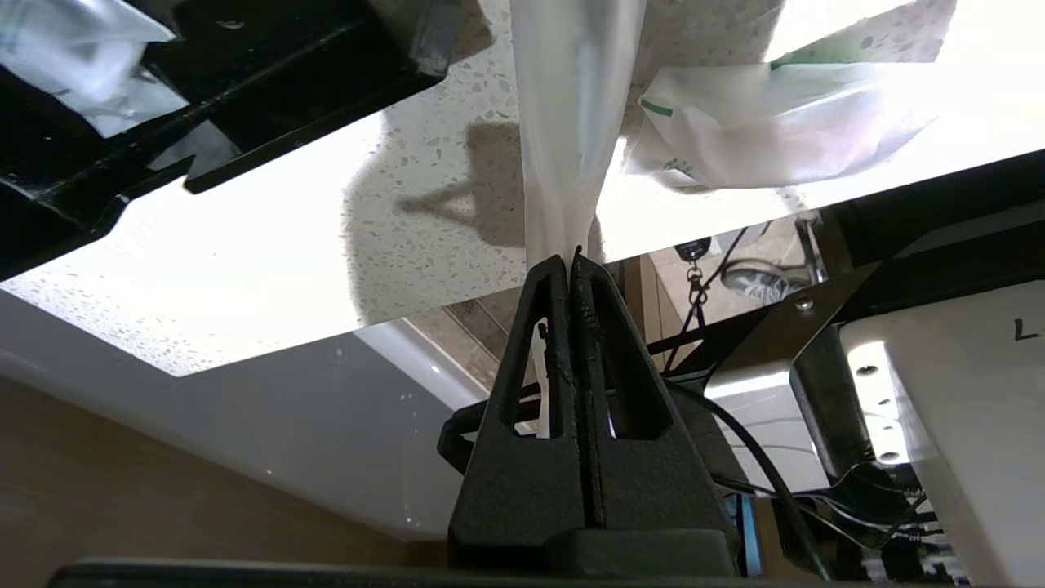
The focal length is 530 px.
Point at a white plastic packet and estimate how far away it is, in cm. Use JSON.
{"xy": [749, 127], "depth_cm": 14.7}
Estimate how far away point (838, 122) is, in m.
0.144
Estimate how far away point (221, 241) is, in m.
0.240
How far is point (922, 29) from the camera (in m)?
0.150
